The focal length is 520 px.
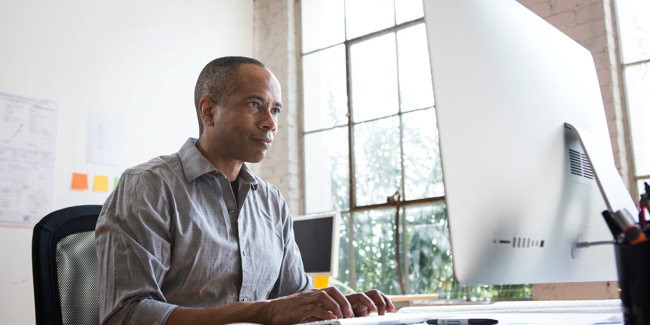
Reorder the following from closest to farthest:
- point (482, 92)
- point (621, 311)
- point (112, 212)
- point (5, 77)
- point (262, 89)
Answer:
point (482, 92), point (621, 311), point (112, 212), point (262, 89), point (5, 77)

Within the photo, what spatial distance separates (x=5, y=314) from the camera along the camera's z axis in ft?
7.47

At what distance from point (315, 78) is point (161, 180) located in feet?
8.80

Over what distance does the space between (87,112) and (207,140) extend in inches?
63.9

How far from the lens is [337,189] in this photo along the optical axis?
3.51 m

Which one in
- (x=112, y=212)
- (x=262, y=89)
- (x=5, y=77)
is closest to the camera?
(x=112, y=212)

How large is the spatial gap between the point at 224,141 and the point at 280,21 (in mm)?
2617

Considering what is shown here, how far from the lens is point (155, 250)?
1.06 metres

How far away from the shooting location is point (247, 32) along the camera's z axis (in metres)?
3.88

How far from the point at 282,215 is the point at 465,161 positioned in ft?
3.17

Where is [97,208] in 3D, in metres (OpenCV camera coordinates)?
(-0.62, 0.13, 1.43)

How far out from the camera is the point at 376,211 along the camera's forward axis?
3328 millimetres

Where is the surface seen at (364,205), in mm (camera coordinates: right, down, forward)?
(253, 278, 3373)

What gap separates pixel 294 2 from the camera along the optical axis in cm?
390

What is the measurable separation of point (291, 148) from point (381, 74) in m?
0.79

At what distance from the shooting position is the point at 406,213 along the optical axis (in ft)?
10.5

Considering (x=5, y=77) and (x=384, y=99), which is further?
(x=384, y=99)

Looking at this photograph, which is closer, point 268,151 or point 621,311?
point 621,311

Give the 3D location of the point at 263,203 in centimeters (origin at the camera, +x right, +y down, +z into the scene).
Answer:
(-17, 11, 146)

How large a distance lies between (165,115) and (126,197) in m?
2.16

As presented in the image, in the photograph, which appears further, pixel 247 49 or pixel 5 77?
pixel 247 49

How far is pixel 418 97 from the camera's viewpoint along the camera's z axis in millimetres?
3301

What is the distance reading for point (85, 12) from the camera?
9.27 ft
